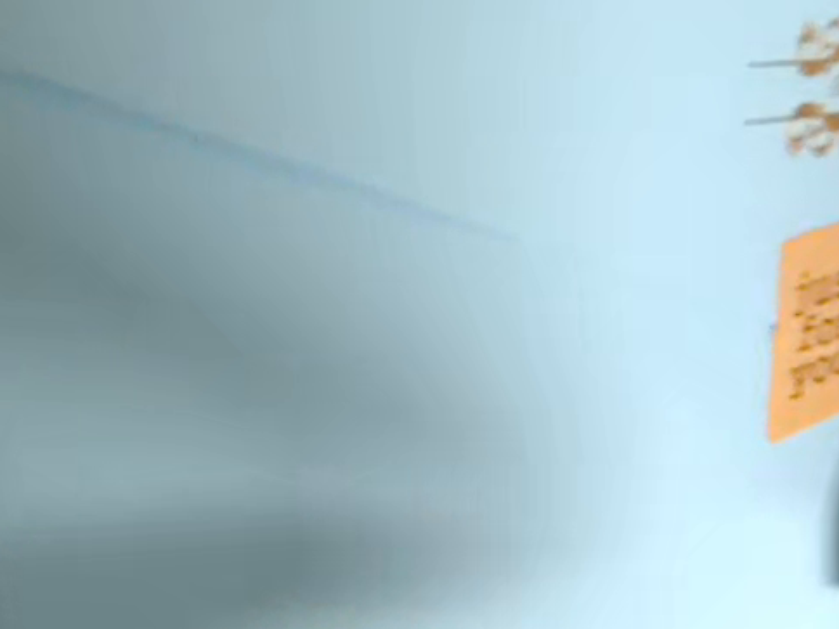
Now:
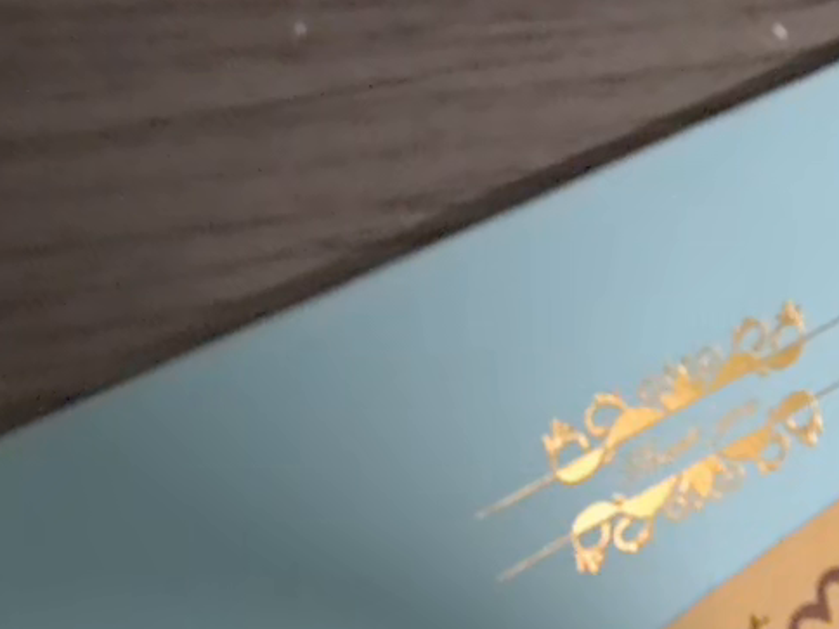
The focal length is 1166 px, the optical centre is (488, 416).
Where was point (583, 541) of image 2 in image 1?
[797, 125]
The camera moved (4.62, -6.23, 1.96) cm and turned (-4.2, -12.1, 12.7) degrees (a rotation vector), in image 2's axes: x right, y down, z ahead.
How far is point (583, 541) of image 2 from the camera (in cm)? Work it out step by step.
In image 1: (797, 125)
Lens distortion: small, but non-square pixels can throw off triangulation
Depth by eye ≈ 10.5 cm
